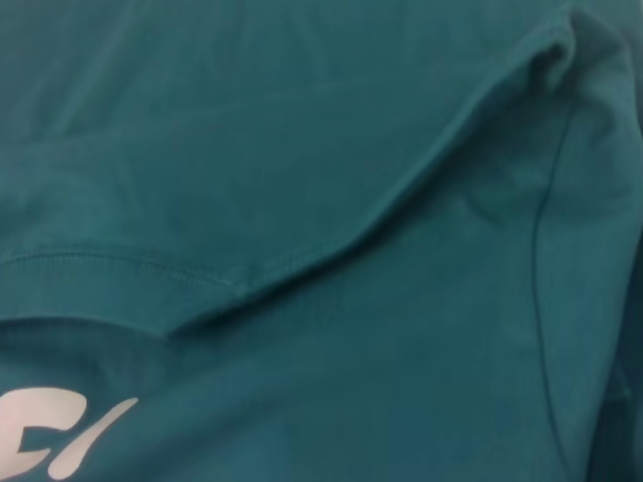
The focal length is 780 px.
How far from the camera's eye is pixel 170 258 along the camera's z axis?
29.0 centimetres

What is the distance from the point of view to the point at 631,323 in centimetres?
22.9

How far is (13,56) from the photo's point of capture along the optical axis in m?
0.381

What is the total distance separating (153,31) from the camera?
1.177ft

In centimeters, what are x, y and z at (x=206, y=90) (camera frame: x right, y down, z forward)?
(-4.8, -6.3, 33.0)

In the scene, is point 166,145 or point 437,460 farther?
point 166,145

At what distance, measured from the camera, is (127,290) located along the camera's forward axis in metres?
0.287

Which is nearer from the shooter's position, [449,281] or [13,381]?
[449,281]

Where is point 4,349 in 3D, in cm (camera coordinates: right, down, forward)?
(-11.6, 4.0, 29.6)

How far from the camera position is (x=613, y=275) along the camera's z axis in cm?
23.4

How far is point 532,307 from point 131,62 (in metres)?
0.212

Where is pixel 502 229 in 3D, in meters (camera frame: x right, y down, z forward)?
(0.060, -0.004, 0.256)

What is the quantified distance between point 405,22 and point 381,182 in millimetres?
77

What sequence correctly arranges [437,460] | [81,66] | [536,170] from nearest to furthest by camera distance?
[437,460]
[536,170]
[81,66]

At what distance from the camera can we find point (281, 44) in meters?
0.330

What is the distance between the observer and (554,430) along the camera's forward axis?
220mm

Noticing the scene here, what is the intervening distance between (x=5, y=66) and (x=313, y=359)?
0.226 metres

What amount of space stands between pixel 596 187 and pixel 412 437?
0.327ft

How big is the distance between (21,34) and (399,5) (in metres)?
0.189

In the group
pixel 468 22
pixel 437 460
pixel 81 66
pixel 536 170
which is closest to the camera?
pixel 437 460

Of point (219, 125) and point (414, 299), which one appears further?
point (219, 125)

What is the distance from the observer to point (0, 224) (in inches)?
12.79
